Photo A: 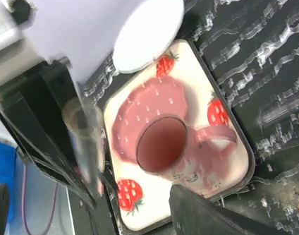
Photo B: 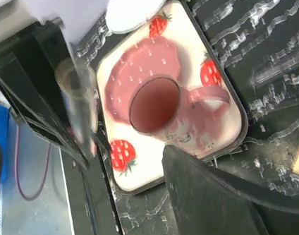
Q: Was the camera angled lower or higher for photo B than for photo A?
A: lower
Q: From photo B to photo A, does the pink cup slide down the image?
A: yes
